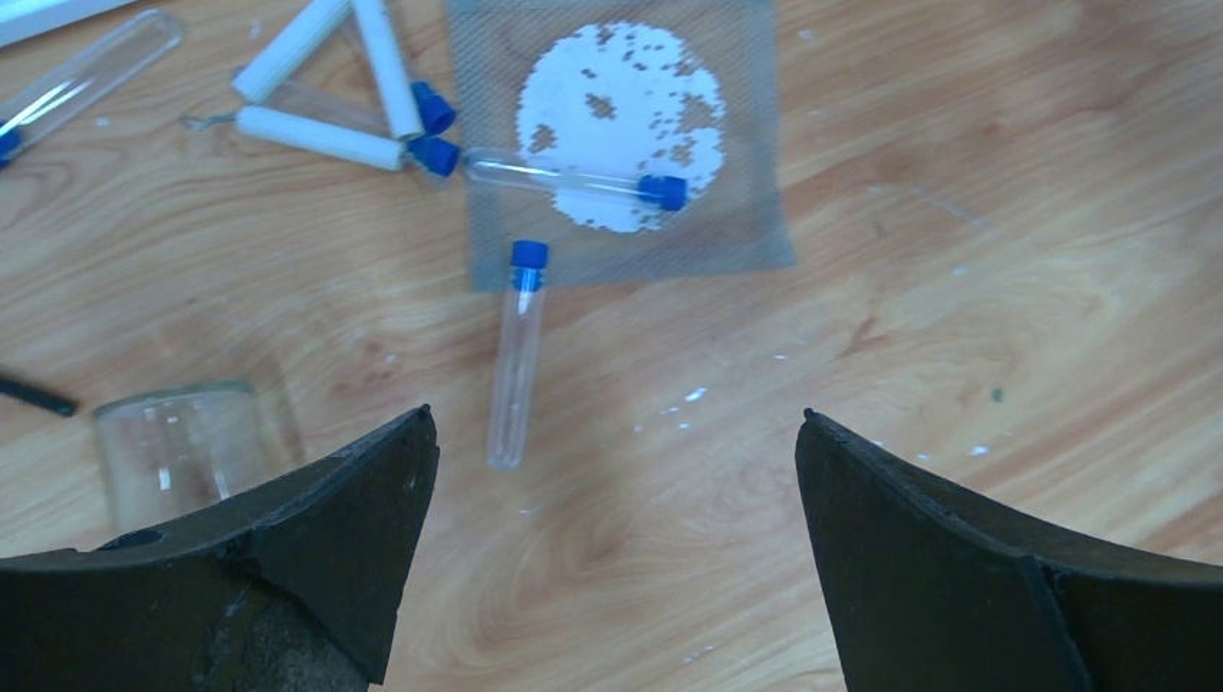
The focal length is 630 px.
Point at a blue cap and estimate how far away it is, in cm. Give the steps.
Location: (659, 188)
Opposite edges: (639, 193), (685, 193)
Apparent size = 685 - 639 = 46 px
Physical size ~ 1.8 cm
Depth = focal length * physical size / apparent size = 630 * 1.8 / 46 = 24.7 cm
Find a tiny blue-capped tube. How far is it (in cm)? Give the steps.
Location: (528, 255)
Opposite edges: (504, 468), (531, 241)
Apparent size = sqrt((531 - 504)**2 + (468 - 241)**2) = 229 px
Physical size ~ 8.5 cm
Depth = focal length * physical size / apparent size = 630 * 8.5 / 229 = 23.4 cm
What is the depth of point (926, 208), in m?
0.265
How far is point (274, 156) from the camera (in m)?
0.232
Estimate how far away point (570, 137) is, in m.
0.246
